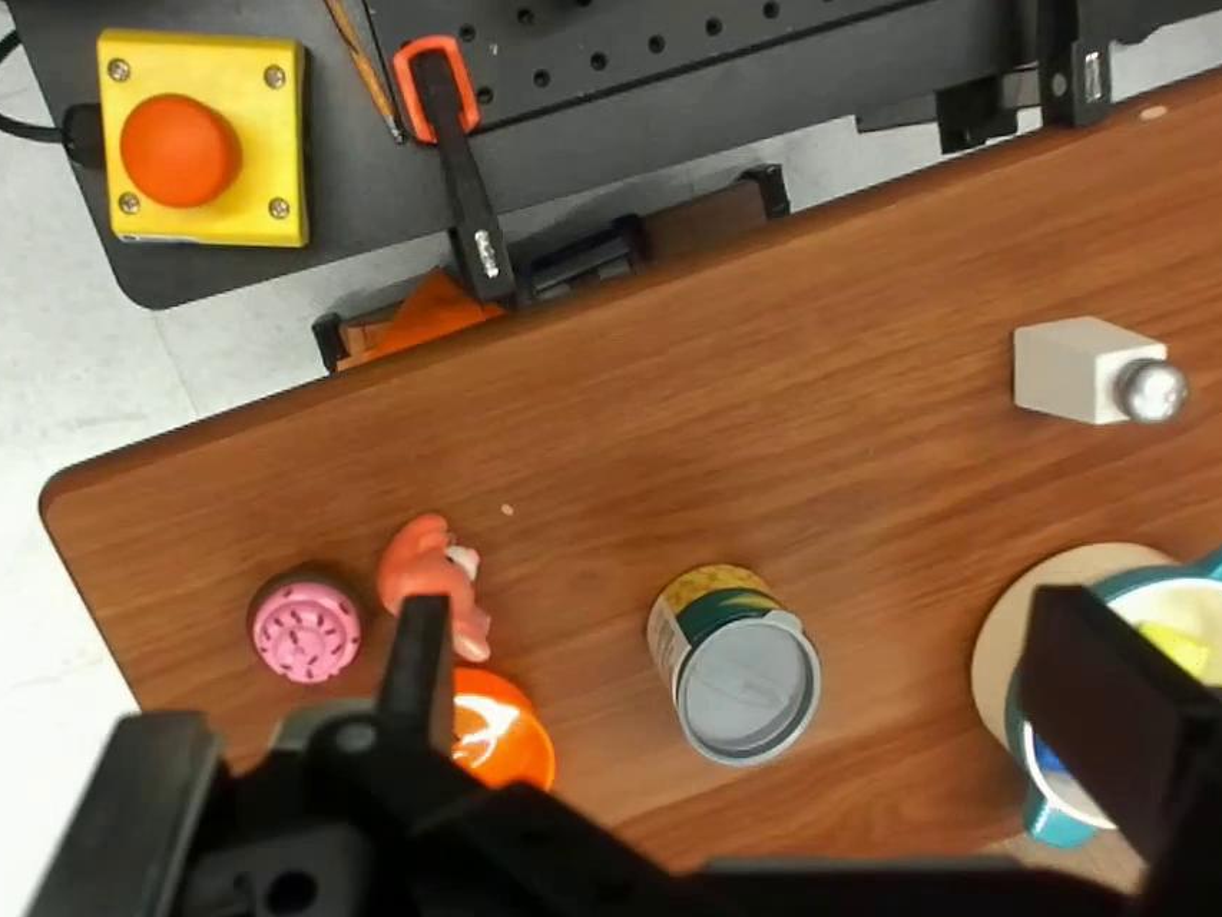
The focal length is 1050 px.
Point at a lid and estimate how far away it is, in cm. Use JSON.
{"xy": [748, 689], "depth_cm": 45.7}
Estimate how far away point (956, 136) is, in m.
0.552
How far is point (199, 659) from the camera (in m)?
0.482
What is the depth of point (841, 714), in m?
0.535
